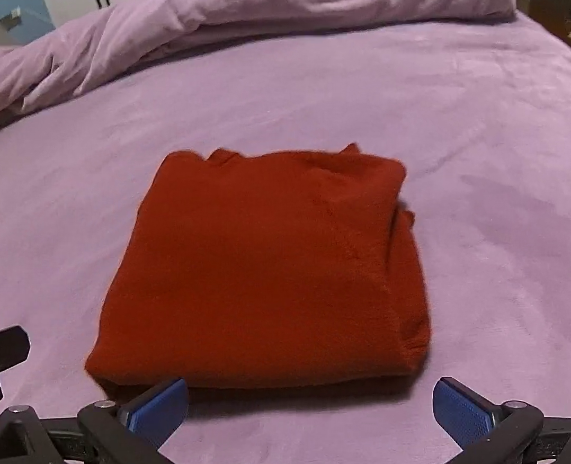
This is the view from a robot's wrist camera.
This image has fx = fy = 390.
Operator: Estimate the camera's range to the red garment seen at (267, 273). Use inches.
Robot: 9.9 in
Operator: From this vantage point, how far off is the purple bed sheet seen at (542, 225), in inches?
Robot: 11.4 in
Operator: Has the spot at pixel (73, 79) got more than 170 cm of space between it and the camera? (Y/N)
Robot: N
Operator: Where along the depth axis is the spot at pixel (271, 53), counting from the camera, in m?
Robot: 0.702 m
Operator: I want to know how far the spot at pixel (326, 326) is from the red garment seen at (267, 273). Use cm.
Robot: 5.3 cm
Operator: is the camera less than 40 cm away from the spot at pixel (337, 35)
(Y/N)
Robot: N
